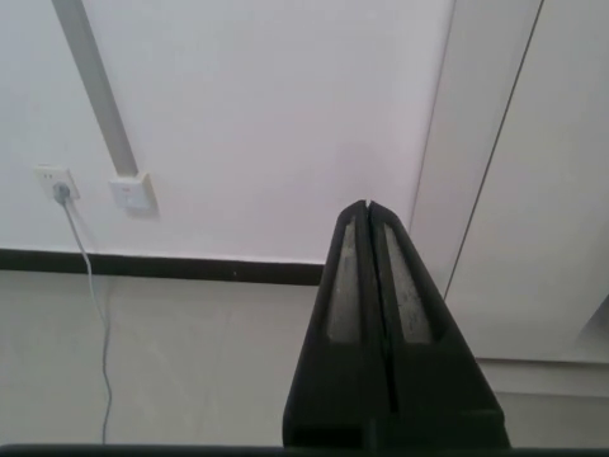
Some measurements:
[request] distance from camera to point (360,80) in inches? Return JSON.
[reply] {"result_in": 26.3}
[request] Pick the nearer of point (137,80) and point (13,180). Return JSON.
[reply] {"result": "point (137,80)"}
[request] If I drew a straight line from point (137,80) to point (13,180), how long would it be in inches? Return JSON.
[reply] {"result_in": 14.6}
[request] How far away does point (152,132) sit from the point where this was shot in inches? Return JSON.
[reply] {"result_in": 29.9}
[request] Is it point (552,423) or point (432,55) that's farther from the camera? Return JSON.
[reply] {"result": "point (552,423)"}
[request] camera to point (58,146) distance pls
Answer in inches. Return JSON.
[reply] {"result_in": 31.3}
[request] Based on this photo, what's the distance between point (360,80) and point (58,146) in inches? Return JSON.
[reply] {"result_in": 22.4}
